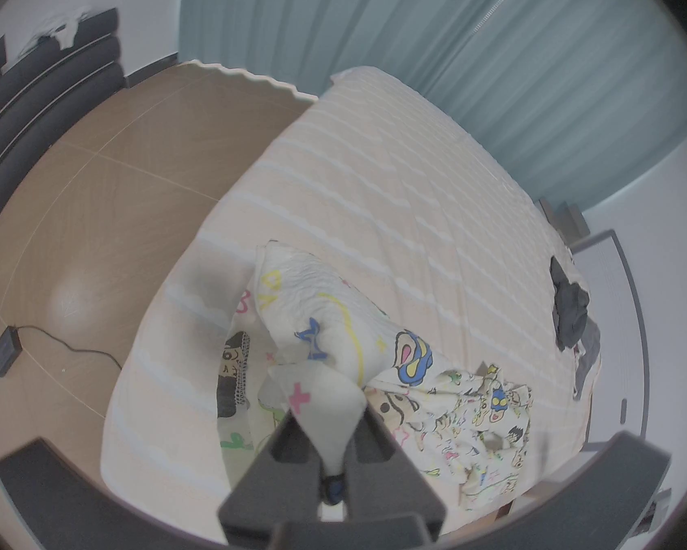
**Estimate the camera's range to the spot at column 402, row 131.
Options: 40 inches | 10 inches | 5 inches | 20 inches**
20 inches

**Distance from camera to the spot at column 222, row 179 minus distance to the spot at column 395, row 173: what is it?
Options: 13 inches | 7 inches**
13 inches

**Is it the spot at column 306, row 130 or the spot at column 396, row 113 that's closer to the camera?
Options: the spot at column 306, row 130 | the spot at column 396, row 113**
the spot at column 306, row 130

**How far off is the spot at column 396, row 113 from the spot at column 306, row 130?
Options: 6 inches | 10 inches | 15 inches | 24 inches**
15 inches

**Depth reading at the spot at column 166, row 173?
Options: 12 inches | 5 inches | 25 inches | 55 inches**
25 inches

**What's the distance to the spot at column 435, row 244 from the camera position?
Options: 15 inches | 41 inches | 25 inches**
15 inches

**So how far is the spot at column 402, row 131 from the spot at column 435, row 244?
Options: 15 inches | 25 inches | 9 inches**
15 inches

